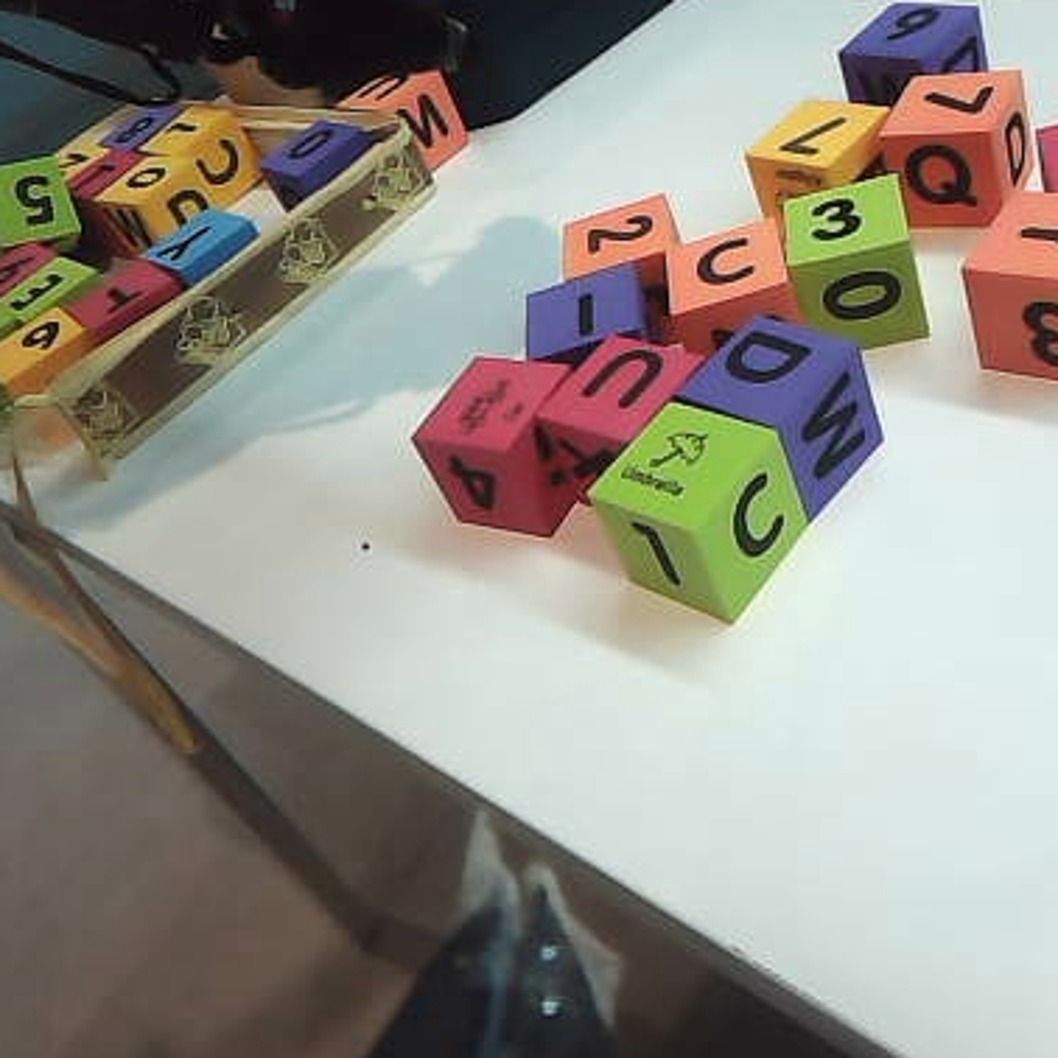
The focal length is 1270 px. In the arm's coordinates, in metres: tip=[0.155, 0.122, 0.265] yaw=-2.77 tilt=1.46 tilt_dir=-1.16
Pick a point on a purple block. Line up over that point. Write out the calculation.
Purple block: at (796, 379)
Spot straight below the gripper: below the image
Gap right in the image ≈ -0.003 m
Gap up in the image ≈ 0.315 m
Image right, in the arm's axes = (cos(yaw), sin(yaw)) = (cos(-2.77), sin(-2.77)) = (-0.932, -0.363)
Image up, in the arm's axes = (-sin(yaw), cos(yaw)) = (0.363, -0.932)
Move = gap right × image right + gap up × image up = -0.003 × (-0.932, -0.363) + 0.315 × (0.363, -0.932) = (0.117, -0.292) m
Target = tip + move = (0.155, 0.122) + (0.117, -0.292) = (0.272, -0.170) m
Length of the move = √(0.117² + (-0.292)²) = 0.315 m
Already lined up (within 0.02 m)? 0.315 ≥ 0.02, so no
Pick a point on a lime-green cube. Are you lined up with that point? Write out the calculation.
Lime-green cube: at (852, 261)
Spot straight below the gripper: below the image
Gap right in the image ≈ 0.025 m
Gap up in the image ≈ 0.387 m
Image right, in the arm's axes = (cos(yaw), sin(yaw)) = (cos(-2.77), sin(-2.77)) = (-0.932, -0.363)
Image up, in the arm's axes = (-sin(yaw), cos(yaw)) = (0.363, -0.932)
Move = gap right × image right + gap up × image up = 0.025 × (-0.932, -0.363) + 0.387 × (0.363, -0.932) = (0.117, -0.370) m
Target = tip + move = (0.155, 0.122) + (0.117, -0.370) = (0.272, -0.248) m
Length of the move = √(0.117² + (-0.370)²) = 0.388 m
Lined up (within 0.02 m)? 0.388 ≥ 0.02, so no
